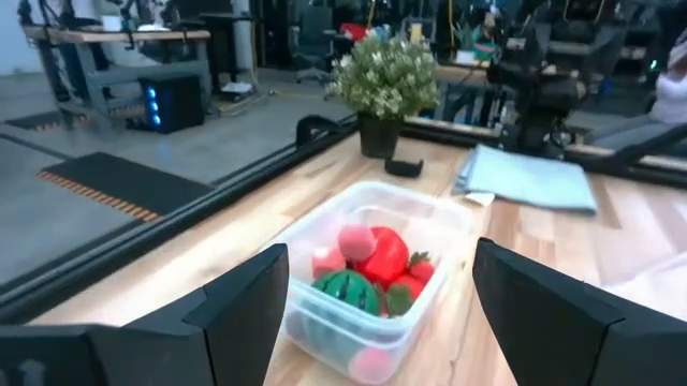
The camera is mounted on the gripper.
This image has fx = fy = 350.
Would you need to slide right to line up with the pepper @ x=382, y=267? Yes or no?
Yes

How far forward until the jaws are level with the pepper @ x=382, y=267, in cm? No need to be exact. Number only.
15

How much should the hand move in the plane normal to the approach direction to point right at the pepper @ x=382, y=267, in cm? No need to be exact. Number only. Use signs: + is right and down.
2, 10

